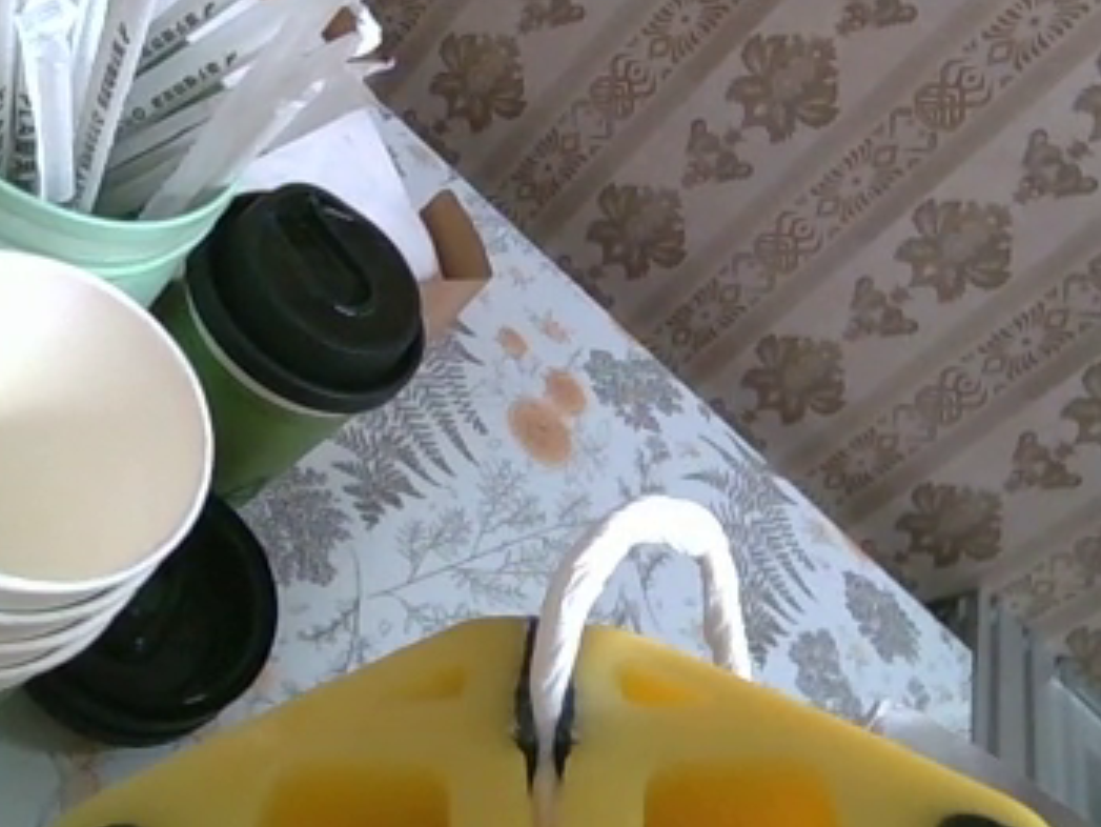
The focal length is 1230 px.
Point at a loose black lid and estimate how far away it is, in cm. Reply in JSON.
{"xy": [156, 629], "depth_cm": 40.6}
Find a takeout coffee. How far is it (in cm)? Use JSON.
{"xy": [304, 333], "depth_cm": 38.8}
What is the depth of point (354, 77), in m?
0.328
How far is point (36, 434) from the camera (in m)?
0.294
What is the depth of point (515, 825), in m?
0.063
